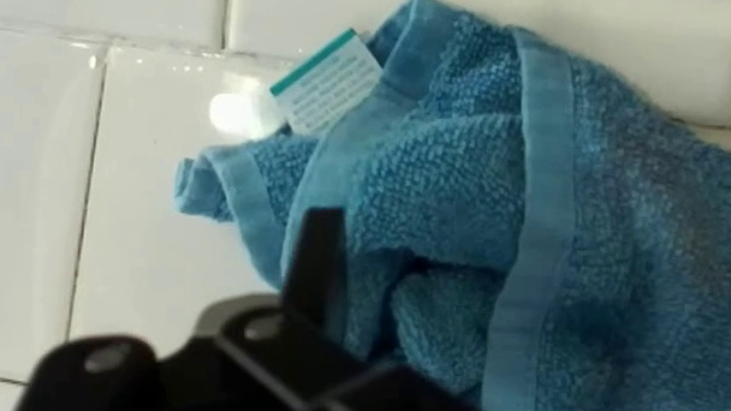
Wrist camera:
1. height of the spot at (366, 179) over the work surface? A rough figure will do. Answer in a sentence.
Relative to the work surface, the height of the spot at (366, 179) is 2in.
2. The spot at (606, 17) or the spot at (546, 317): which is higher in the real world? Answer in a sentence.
Of the spot at (606, 17) and the spot at (546, 317), the spot at (546, 317) is higher.
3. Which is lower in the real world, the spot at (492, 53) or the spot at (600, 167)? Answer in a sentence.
The one that's lower is the spot at (492, 53).
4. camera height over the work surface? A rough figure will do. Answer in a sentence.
The lens's height over the work surface is 10in.
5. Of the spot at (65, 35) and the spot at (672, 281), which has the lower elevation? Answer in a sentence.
The one that's lower is the spot at (65, 35).
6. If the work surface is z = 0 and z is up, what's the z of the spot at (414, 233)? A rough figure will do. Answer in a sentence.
The spot at (414, 233) is 2in above the work surface.
